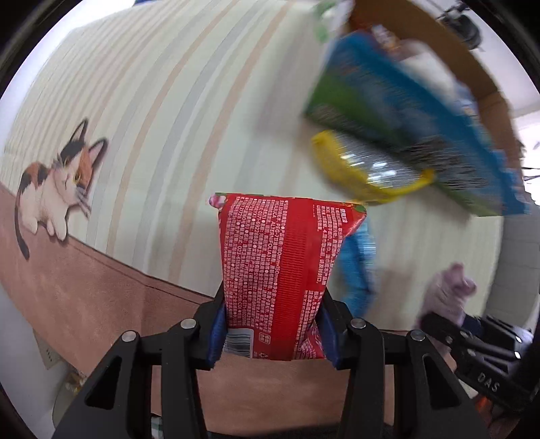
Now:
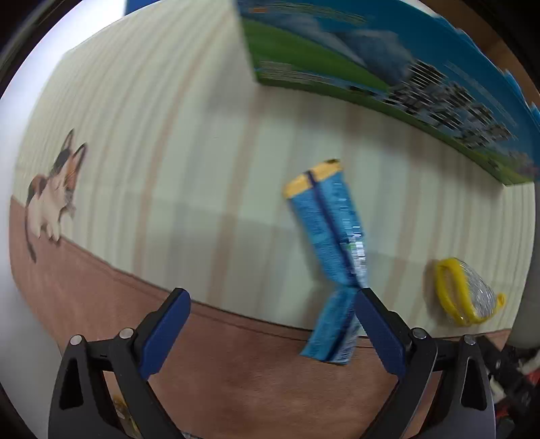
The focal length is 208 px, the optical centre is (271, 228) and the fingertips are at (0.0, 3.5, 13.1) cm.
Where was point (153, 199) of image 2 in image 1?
[197, 211]
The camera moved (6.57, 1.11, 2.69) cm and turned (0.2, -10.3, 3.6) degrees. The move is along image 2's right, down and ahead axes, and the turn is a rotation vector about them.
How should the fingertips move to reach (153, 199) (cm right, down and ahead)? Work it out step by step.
Match in image 1: (197, 211)
Lens distortion: too large to triangulate
Depth by eye ≈ 14.6 cm
Right of the camera ≈ -9.5 cm
Down from the camera ≈ -2.4 cm
From the fingertips = (right, down, depth) - fingertips = (-9.5, -2.4, 14.6) - (0.0, 3.5, 13.1) = (-9.5, -5.9, 1.5) cm
Between the fingers? no
